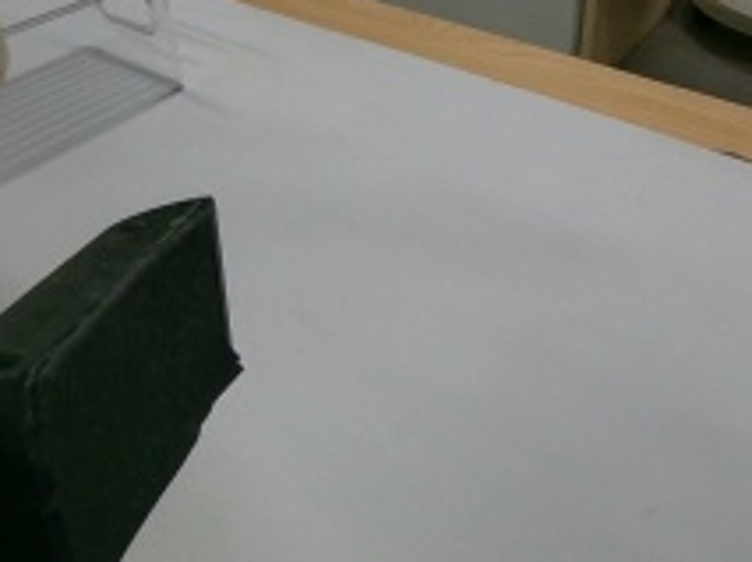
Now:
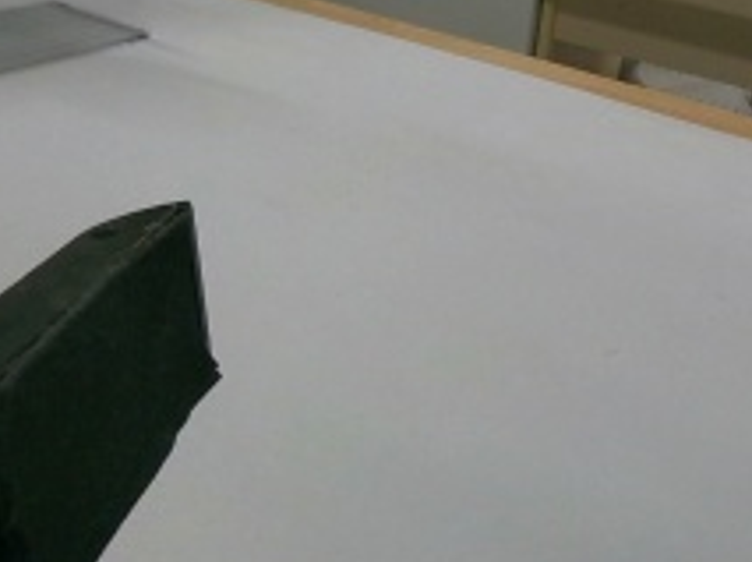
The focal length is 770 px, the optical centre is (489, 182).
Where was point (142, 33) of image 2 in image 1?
[177, 84]
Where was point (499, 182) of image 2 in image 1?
[539, 270]
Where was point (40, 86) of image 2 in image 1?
[82, 171]
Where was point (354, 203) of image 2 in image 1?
[393, 314]
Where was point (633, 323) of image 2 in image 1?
[673, 467]
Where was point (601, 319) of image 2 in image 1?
[641, 464]
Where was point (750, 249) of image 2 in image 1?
out of view
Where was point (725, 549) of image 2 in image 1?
out of view
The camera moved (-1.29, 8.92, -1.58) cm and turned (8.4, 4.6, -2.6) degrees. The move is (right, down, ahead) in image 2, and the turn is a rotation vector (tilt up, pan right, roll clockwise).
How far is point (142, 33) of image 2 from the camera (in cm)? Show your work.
Same point in image 1: (177, 84)
Lens distortion: small
Corrected for the turn = (177, 84) rotated by (-8.4, -4.6, 2.6) degrees = (108, 180)
Parallax in y = 180 - 33 = 147 px
Pixels from centre = 180 - 182 = -2 px
Depth = (focal length × move down - pixels from centre × move ahead) / parallax = (770 × 8.92 - (-2) × (-1.58)) / 147 = (6868.4 - 3.16) / 147 = 6865.24 / 147 = 46.7 cm
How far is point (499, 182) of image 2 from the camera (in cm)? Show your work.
Same point in image 1: (539, 270)
Lens distortion: small
Corrected for the turn = (539, 270) rotated by (-8.4, -4.6, 2.6) degrees = (471, 388)
Parallax in y = 388 - 182 = 206 px
Pixels from centre = 388 - 182 = 206 px
Depth = (focal length × move down - pixels from centre × move ahead) / parallax = (770 × 8.92 - 206 × (-1.58)) / 206 = (6868.4 - (-325.48)) / 206 = 7193.88 / 206 = 34.9 cm
